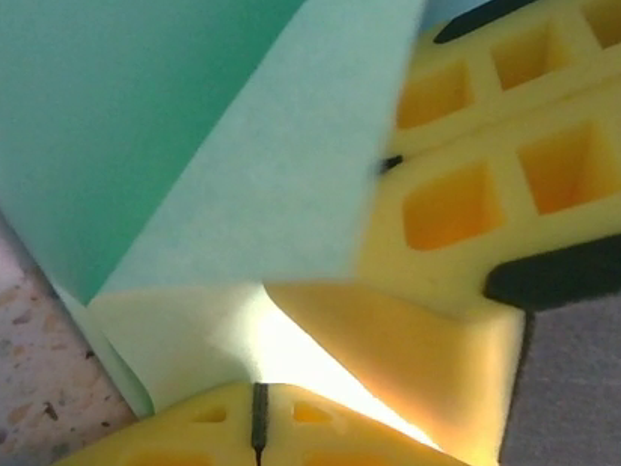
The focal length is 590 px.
From where this photo was taken, how far away is the surface at (490,210)? Round it. Tell me briefly.

The camera sees the surface at (490,210) at a depth of 7 cm.

From where this photo was taken, how far away is the surface at (68,382)? Round it. Tell me briefly.

The camera sees the surface at (68,382) at a depth of 7 cm.

From where this photo was taken, how far away is the surface at (94,127)? Round it. Tell me briefly.

The camera sees the surface at (94,127) at a depth of 6 cm.

From where this photo was taken, how far away is the surface at (174,234)? Round it. Tell me briefly.

The camera sees the surface at (174,234) at a depth of 7 cm.

From where this photo was taken, how far away is the surface at (290,433)? Round it. Tell me briefly.

The camera sees the surface at (290,433) at a depth of 7 cm.

